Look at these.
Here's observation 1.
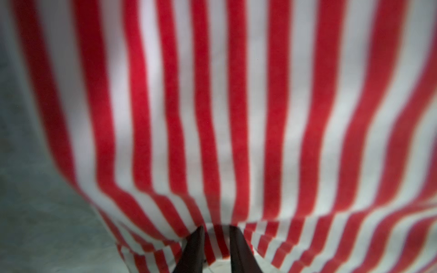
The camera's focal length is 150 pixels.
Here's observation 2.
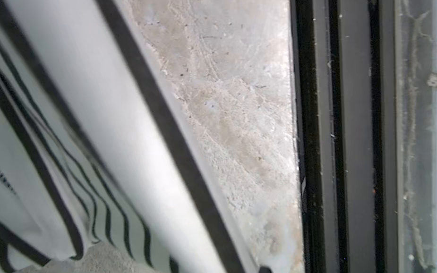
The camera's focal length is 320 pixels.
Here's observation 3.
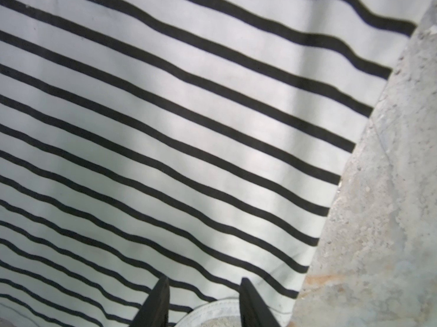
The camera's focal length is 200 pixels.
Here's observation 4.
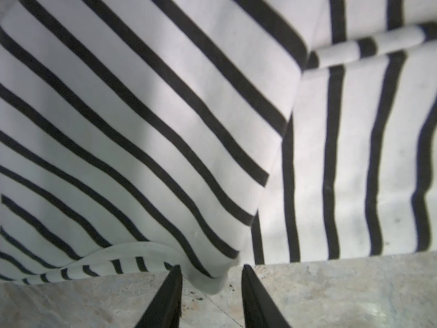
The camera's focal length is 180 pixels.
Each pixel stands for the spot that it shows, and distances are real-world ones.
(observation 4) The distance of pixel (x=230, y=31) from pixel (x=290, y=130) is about 4.4 cm.
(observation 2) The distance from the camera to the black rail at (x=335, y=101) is 21.3 cm.
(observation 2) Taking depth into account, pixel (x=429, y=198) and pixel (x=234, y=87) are 16.7 cm apart.
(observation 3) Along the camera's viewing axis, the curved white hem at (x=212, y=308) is 14.8 cm out.
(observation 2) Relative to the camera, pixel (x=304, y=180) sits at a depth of 22.3 cm.
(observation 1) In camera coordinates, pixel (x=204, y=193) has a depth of 8.3 cm.
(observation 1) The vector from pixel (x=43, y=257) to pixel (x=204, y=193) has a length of 9.9 cm.
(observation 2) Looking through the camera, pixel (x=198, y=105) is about 20.5 cm away.
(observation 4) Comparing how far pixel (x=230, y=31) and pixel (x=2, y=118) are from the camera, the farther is pixel (x=2, y=118).
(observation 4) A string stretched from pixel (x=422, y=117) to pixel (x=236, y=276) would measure 11.6 cm.
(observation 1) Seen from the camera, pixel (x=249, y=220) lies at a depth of 9.1 cm.
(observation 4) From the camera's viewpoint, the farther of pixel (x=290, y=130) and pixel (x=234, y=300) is pixel (x=234, y=300).
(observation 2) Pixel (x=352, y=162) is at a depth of 22.3 cm.
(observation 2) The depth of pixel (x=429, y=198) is 23.2 cm.
